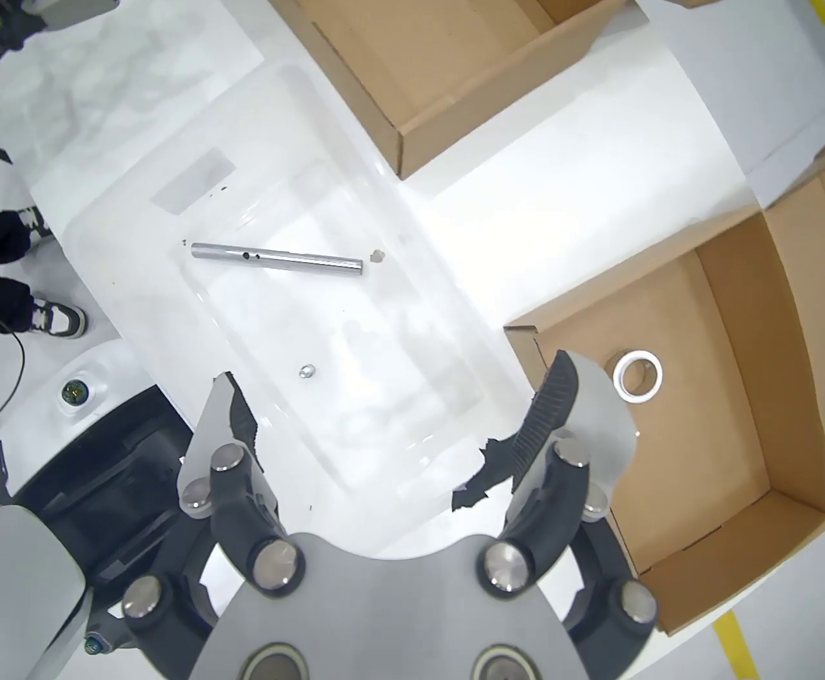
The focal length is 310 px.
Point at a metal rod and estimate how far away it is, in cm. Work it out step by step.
Position in the image: (204, 251)
Opposite edges: (191, 250), (362, 268)
Apparent span = √((362 - 191)² + (268 - 250)²) = 172 px
True span ≈ 15.7 cm
Distance from the camera = focal length × true span / apparent span = 310 × 15.7 / 172 = 28.3 cm
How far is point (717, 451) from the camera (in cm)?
30.4
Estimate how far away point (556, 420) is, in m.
0.085
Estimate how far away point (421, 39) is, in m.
0.273
